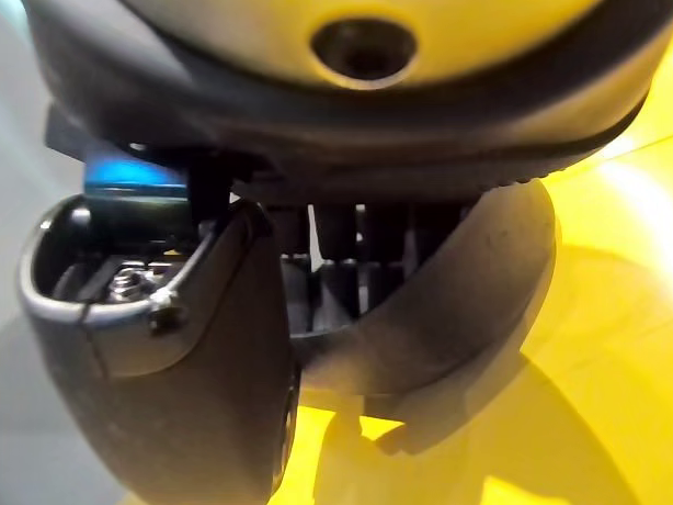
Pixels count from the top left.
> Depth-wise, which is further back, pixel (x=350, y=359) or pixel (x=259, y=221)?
pixel (x=350, y=359)
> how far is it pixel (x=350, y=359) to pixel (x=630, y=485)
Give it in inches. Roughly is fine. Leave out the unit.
3
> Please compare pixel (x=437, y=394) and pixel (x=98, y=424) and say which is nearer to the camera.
pixel (x=98, y=424)
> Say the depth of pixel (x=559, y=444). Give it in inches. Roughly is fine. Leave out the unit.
4
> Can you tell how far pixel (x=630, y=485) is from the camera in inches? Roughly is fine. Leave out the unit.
3
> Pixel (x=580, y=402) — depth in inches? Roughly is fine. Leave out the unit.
4
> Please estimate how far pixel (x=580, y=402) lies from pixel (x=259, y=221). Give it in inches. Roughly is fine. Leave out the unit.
4
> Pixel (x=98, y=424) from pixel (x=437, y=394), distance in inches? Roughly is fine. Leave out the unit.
4
